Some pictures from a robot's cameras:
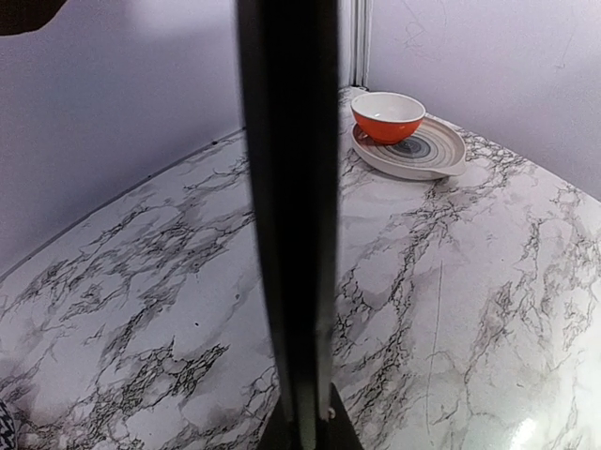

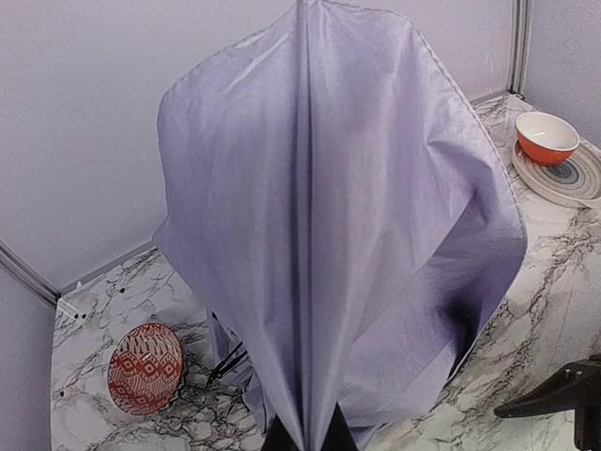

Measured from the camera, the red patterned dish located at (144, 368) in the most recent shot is 0.35 metres away.
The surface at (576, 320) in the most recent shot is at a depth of 0.27 metres.
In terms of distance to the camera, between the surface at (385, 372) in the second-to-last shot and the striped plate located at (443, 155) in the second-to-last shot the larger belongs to the striped plate located at (443, 155) in the second-to-last shot.
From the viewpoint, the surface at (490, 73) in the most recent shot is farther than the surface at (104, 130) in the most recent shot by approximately 0.19 metres.
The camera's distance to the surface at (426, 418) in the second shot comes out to 0.27 metres.
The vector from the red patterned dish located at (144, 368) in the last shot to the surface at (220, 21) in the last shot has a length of 0.49 metres.
